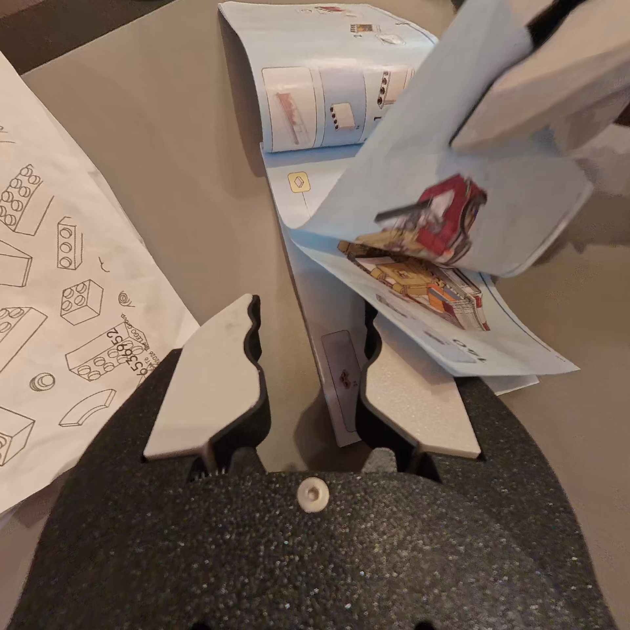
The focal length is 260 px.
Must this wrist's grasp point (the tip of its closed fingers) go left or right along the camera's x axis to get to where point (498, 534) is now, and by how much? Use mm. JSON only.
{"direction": "right", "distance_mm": 32}

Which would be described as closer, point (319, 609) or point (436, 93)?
point (319, 609)

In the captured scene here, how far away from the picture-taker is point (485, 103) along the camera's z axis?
96 millimetres

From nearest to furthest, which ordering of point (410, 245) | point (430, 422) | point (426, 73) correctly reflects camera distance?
point (430, 422) → point (426, 73) → point (410, 245)

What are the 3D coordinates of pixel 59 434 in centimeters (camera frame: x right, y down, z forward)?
(-9.8, 4.6, 10.1)

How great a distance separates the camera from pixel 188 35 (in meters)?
0.199

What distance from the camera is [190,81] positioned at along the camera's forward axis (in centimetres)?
18.9

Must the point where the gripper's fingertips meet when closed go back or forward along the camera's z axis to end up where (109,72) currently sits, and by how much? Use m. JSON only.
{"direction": "forward", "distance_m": 0.037}

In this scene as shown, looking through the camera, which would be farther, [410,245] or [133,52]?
[133,52]

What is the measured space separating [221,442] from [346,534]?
0.034 meters

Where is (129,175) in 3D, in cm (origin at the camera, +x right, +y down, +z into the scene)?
(-11.6, -8.7, 16.5)

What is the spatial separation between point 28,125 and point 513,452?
224 mm

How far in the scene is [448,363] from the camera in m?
0.081

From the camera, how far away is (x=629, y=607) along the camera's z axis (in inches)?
5.61

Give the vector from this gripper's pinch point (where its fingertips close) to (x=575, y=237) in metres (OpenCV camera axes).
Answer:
(0.199, -0.050, 0.058)

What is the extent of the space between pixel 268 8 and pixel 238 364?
0.275m

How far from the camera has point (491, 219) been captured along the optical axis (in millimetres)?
141

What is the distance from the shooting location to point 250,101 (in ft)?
0.630

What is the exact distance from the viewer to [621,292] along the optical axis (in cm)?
19.4

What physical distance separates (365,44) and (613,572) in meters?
0.335

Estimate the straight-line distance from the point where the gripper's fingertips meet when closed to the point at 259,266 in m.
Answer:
0.043

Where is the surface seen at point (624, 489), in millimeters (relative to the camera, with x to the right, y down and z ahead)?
(185, 105, 158)

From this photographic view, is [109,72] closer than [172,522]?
No

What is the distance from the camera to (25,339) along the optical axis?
0.349ft

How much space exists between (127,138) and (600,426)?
353 millimetres

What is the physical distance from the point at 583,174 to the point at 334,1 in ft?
0.834

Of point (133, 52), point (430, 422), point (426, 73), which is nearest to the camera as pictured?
point (430, 422)
